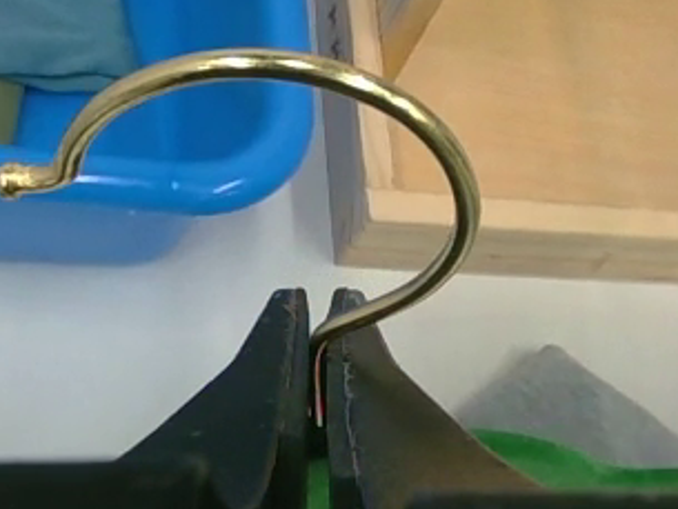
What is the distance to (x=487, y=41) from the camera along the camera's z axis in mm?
500

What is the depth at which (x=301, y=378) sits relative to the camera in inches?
4.19

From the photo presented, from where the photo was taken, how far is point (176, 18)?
0.434m

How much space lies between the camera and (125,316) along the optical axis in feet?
1.236

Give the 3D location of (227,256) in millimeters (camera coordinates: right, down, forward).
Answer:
(-52, 1, 402)

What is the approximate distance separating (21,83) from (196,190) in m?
0.168

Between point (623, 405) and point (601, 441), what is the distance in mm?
21

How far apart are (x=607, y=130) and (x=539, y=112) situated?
0.141ft

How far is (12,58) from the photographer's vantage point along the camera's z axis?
383 mm

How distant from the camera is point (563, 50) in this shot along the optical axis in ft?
1.686

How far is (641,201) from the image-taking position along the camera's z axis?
48.1cm

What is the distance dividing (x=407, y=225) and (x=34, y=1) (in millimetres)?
202

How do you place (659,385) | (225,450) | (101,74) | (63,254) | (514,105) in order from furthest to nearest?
(514,105), (659,385), (101,74), (63,254), (225,450)

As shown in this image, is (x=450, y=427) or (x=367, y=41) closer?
(x=450, y=427)

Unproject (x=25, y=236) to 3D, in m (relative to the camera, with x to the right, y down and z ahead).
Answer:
(-0.123, -0.007, 0.337)

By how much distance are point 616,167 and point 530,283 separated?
3.79 inches

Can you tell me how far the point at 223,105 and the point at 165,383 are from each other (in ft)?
0.394

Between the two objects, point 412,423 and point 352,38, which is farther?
point 352,38

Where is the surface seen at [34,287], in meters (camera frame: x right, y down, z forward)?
(-0.131, 0.014, 0.370)

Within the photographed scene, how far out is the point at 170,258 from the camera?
394 millimetres

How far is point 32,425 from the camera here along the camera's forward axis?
347mm

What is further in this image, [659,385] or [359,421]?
[659,385]

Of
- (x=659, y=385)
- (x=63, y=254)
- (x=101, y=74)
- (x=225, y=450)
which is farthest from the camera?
(x=659, y=385)
